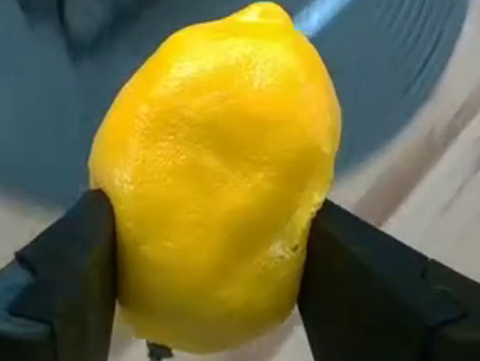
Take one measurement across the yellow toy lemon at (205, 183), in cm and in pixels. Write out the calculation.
Physical size ≈ 4.2 cm
Opposite edges: (113, 206), (336, 153)
Size in pixels = √((336 − 113)² + (206 − 153)²) = 229 px
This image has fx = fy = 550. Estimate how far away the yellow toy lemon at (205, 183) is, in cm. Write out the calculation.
Distance from the camera = focal length × physical size ÷ size in pixels = 550 × 4.2 ÷ 229 = 10.1 cm
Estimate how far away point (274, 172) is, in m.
0.094
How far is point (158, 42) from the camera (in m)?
0.247
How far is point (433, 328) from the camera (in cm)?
6.0
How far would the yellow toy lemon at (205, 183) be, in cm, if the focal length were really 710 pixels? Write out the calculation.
Distance from the camera = focal length × physical size ÷ size in pixels = 710 × 4.2 ÷ 229 = 13.0 cm
